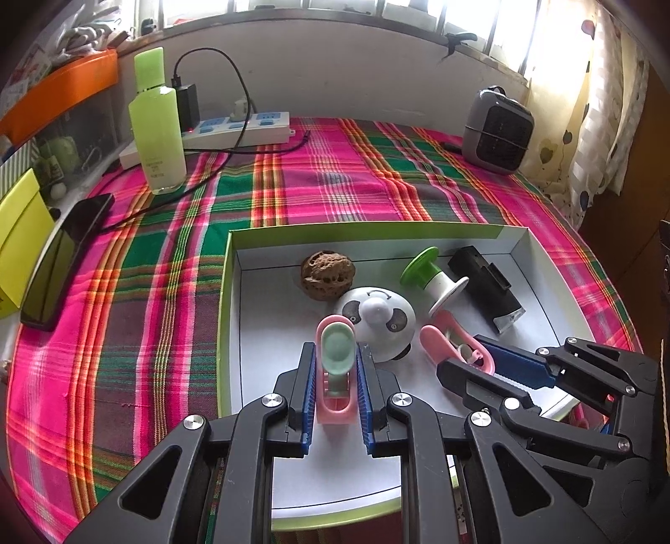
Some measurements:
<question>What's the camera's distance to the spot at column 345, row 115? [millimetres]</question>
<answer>444 millimetres</answer>
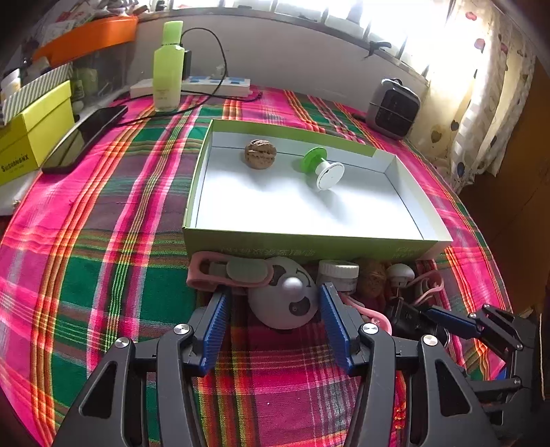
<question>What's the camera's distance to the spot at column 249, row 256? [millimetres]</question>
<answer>130 millimetres</answer>
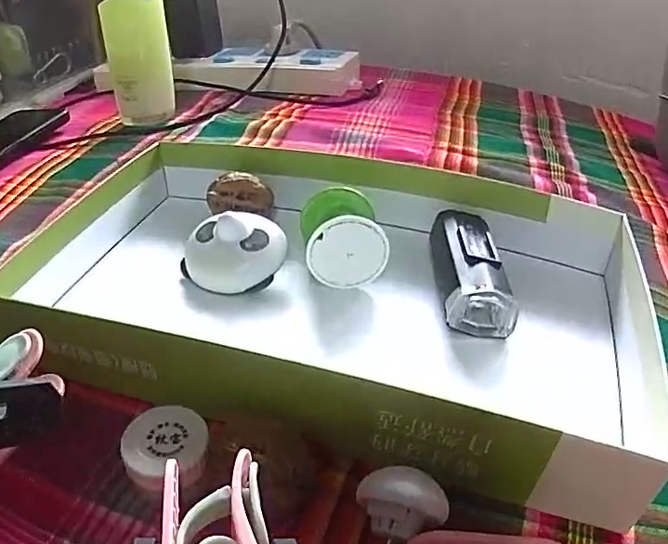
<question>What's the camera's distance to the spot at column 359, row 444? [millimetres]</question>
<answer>163 millimetres</answer>
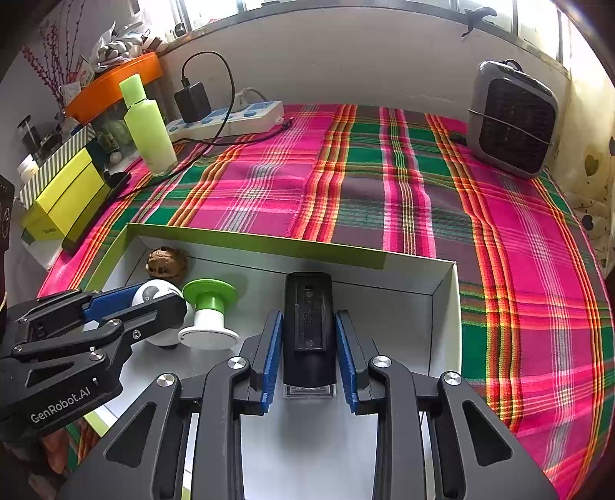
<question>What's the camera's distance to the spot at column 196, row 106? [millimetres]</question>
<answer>301 millimetres</answer>
